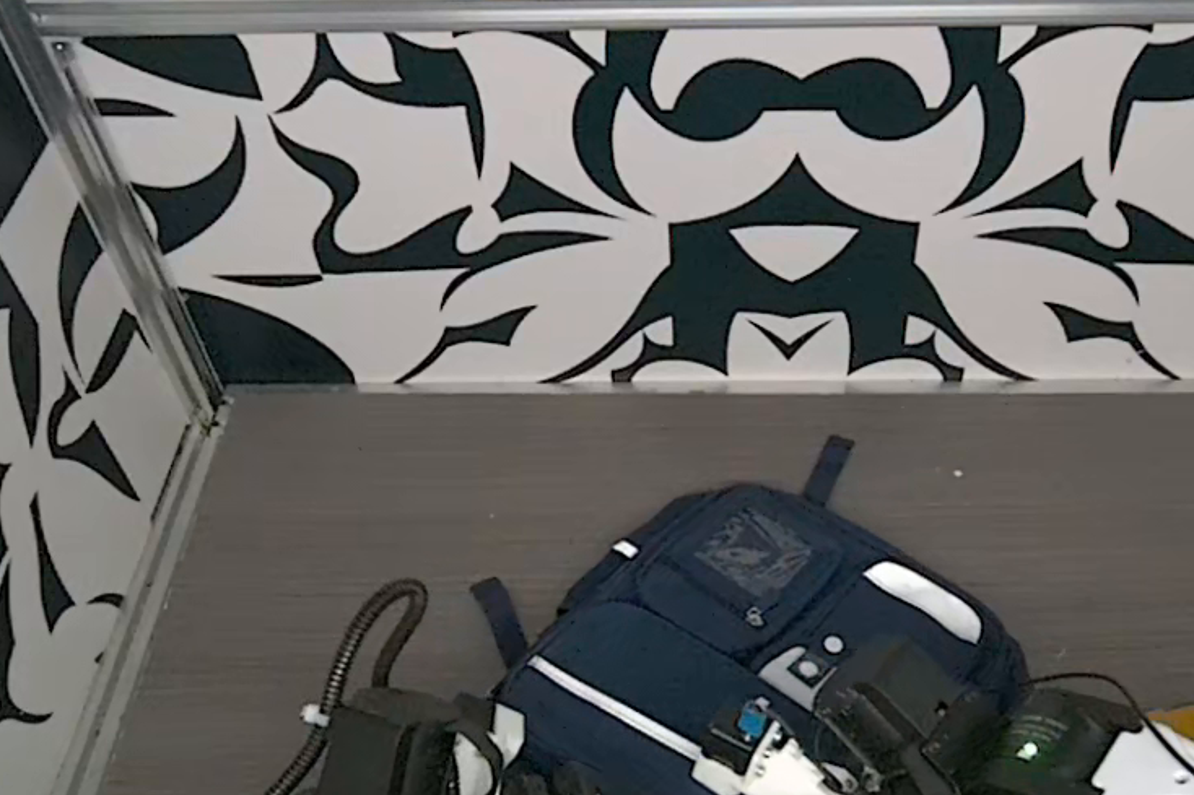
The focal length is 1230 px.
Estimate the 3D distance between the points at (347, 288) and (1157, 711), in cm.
83.5
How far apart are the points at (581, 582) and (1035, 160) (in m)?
0.55
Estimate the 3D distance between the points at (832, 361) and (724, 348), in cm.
11.2
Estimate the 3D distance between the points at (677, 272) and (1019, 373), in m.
0.38
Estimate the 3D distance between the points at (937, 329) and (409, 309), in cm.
52.6
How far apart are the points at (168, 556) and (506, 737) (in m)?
0.58
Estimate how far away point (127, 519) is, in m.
1.17
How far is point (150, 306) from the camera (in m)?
1.18
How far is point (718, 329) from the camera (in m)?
1.24
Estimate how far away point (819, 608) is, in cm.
99.6
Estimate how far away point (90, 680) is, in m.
1.09
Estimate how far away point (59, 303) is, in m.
1.04
